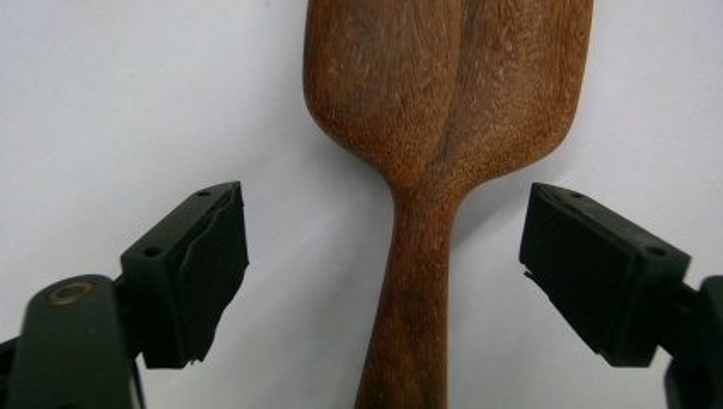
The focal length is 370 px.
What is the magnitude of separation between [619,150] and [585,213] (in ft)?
0.258

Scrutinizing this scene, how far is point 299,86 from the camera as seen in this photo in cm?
14.2

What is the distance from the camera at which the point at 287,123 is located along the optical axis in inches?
5.52

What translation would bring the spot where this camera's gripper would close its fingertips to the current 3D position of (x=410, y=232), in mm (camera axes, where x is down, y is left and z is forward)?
(0, -4, -8)

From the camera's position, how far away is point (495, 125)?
102mm

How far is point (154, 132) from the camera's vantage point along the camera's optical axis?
0.140 meters

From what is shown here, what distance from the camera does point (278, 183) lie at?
0.137m

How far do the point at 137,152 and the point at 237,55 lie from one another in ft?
0.175

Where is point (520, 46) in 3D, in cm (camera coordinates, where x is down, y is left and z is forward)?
(-4.3, -4.4, 10.1)

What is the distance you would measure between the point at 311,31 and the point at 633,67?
0.125 m

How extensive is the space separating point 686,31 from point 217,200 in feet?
0.599

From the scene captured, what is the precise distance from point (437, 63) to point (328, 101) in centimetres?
3.2

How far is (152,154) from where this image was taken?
13.9 cm

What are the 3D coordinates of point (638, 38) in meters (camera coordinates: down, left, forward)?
(-0.065, -0.108, 0.143)

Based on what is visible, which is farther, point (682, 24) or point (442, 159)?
point (682, 24)

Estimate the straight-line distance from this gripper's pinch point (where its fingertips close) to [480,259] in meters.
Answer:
0.040

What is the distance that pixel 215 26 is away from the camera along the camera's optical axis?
0.477ft

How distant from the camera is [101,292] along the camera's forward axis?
0.062m

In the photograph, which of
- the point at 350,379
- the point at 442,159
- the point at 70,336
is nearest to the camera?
the point at 70,336

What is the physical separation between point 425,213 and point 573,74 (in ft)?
0.192

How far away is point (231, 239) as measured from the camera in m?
0.088

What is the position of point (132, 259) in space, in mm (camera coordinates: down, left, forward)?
(9, 40, 63)

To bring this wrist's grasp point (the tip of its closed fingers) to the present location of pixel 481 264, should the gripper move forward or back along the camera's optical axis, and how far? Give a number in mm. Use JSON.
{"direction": "forward", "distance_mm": 19}

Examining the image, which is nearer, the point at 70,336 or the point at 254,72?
the point at 70,336

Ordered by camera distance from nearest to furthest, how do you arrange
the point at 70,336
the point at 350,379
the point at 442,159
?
the point at 70,336 < the point at 442,159 < the point at 350,379

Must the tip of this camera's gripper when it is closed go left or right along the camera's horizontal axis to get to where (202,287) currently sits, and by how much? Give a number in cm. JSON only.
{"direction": "left", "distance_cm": 4.2}

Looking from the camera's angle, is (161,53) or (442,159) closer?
(442,159)
